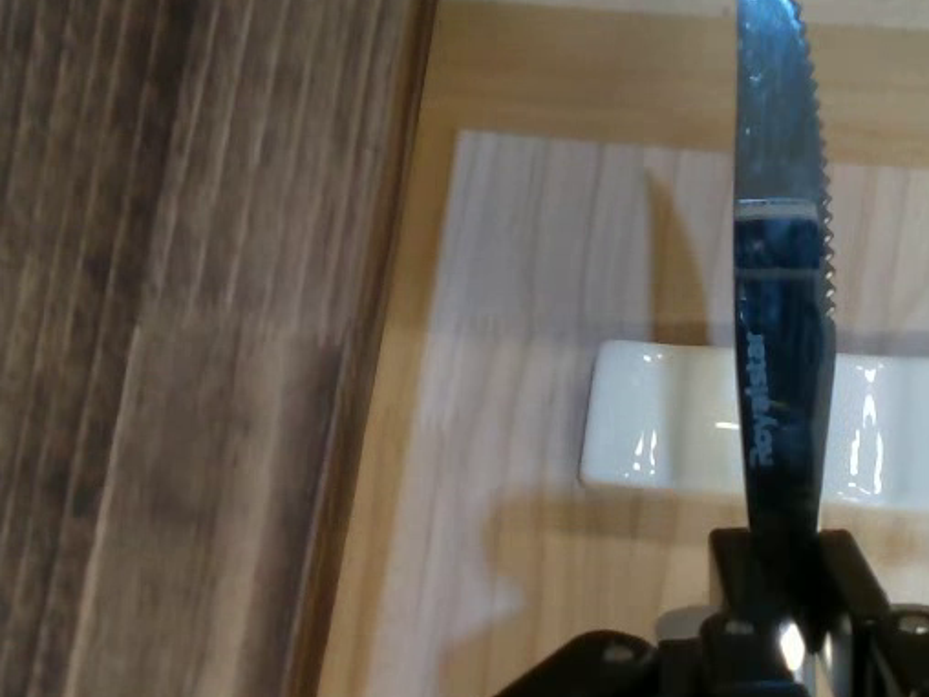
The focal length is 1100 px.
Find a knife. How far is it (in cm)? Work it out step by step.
Location: (787, 337)
Opposite edges: (733, 267), (830, 265)
Size in the image = √((830 - 733)² + (267 - 265)²) = 97 px
Real size ≈ 1.5 cm
Depth = focal length · real size / size in the image = 1100 · 1.5 / 97 = 17.0 cm
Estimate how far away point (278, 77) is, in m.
0.24
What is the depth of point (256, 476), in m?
0.23
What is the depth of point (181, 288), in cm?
24.1
